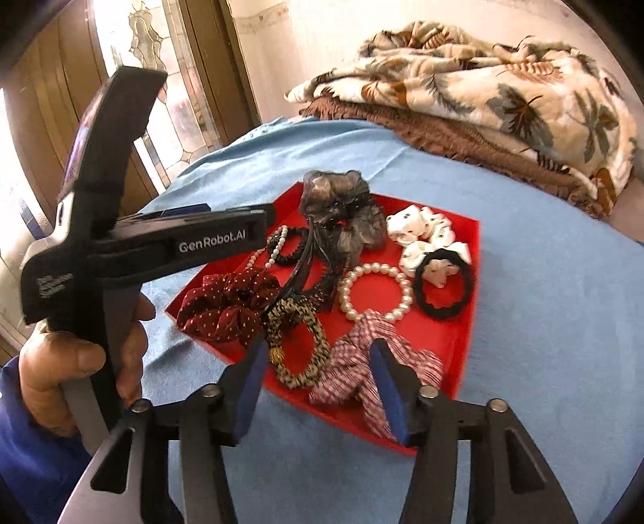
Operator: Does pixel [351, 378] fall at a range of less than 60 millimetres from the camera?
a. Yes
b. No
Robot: b
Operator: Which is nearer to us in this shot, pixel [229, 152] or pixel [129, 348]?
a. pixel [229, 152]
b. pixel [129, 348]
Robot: b
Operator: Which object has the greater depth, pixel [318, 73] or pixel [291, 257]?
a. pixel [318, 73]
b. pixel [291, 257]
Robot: a
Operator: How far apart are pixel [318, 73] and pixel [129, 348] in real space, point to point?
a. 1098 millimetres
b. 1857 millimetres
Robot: a
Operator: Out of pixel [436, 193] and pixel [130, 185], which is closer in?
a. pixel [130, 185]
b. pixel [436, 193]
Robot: b
